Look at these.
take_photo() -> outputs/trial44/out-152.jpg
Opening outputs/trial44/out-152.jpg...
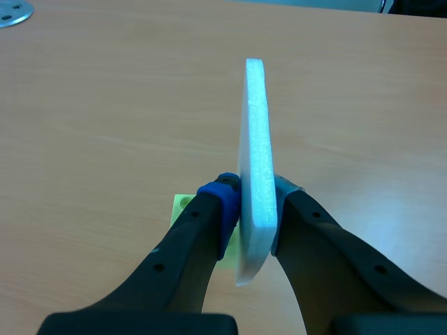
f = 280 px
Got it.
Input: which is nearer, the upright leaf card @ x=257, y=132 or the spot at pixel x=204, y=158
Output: the upright leaf card @ x=257, y=132
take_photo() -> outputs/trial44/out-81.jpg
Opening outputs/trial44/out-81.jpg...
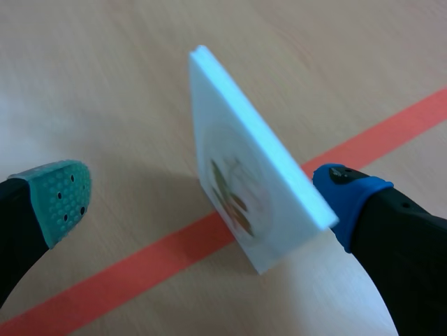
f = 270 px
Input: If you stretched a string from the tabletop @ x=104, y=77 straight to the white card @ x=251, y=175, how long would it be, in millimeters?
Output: 173mm
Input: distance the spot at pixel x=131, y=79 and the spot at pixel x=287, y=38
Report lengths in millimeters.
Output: 132mm
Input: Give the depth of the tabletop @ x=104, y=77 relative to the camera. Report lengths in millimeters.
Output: 207mm
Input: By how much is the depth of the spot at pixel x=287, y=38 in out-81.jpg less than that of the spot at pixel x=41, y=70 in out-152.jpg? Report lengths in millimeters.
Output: 62mm
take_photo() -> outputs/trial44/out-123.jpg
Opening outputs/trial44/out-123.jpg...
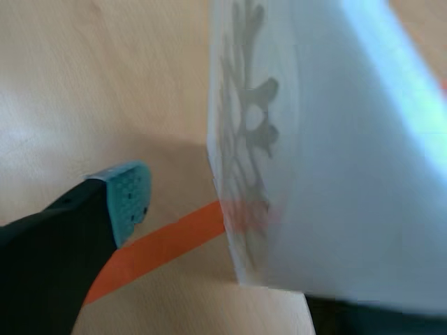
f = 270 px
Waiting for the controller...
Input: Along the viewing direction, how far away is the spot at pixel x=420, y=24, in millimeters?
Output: 266mm
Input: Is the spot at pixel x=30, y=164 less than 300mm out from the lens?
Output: yes
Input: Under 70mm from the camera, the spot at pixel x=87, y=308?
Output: no
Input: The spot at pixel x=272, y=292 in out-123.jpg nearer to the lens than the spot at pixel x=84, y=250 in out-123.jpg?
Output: no
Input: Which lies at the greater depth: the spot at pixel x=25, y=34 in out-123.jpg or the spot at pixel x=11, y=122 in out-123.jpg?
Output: the spot at pixel x=25, y=34 in out-123.jpg
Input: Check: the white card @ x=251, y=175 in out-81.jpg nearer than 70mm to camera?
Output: no
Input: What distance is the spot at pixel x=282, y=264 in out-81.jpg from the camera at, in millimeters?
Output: 154mm
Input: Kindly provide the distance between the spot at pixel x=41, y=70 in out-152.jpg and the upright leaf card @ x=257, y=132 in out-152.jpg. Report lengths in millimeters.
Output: 300mm
